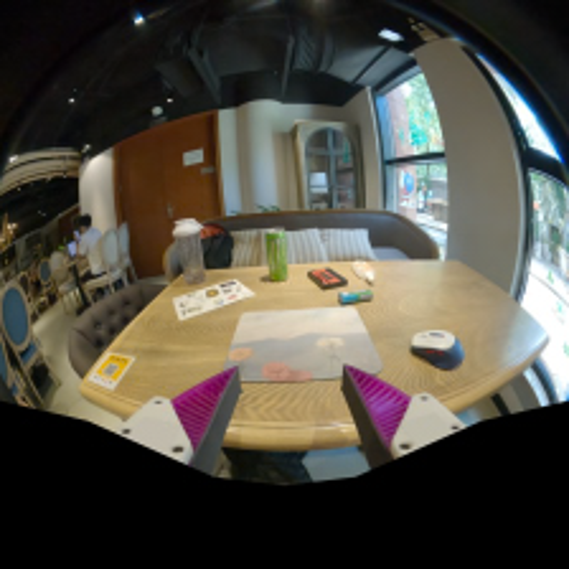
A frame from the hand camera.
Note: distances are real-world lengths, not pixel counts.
Prompt: Let me check the distance from the spot at [323, 372] to the spot at [354, 354]. Reply in plain English.
Response: The actual distance between the spot at [323, 372] and the spot at [354, 354] is close to 6.7 centimeters.

Prompt: Determine whether the spot at [402, 255] or the spot at [123, 247] is closer to the camera. Reply in plain English.
Response: Comparing the spot at [402, 255] and the spot at [123, 247], the smaller distance from the camera belongs to the spot at [402, 255].

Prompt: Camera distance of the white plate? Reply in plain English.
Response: This photo doesn't show any white plate.

Prompt: Guess how far the mouse is from the lens. Reply in plain English.
Response: The camera sees the mouse at a depth of 28.8 centimeters.

